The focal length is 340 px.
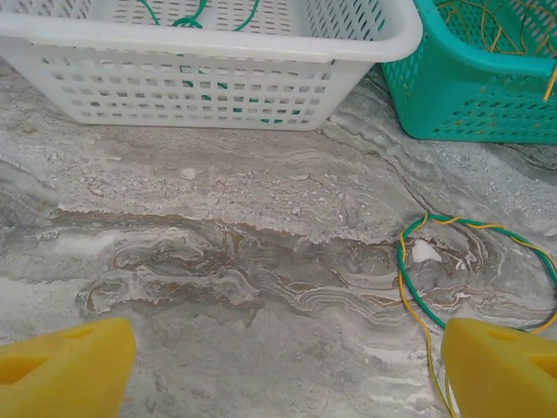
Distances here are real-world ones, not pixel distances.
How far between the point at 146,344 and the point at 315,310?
99mm

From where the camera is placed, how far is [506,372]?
0.224 ft

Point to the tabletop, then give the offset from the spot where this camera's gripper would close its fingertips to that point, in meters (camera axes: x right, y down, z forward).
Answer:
(217, 191), offset (-0.048, -0.048, 0.151)

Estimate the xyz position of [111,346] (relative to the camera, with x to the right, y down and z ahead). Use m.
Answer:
(-0.042, 0.034, 0.084)

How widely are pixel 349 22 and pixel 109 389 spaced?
276mm

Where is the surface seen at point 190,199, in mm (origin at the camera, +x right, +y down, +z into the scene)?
(-64, -7, 237)

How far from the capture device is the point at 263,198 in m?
0.246

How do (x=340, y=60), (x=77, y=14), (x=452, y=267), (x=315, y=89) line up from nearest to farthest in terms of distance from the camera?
1. (x=340, y=60)
2. (x=315, y=89)
3. (x=452, y=267)
4. (x=77, y=14)

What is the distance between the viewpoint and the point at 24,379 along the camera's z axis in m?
0.062

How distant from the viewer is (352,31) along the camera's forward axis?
0.255 meters

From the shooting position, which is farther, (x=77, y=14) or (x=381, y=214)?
(x=77, y=14)

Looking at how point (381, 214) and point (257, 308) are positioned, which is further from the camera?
point (381, 214)

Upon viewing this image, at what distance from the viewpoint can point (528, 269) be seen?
9.75 inches

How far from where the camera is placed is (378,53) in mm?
179

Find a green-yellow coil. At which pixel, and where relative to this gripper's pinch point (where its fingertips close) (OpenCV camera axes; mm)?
(406,281), offset (81, 13, 133)

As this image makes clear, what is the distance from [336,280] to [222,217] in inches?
3.44

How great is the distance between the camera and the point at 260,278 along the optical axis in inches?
8.50

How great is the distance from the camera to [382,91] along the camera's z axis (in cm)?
32.6

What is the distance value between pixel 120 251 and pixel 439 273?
0.212 m
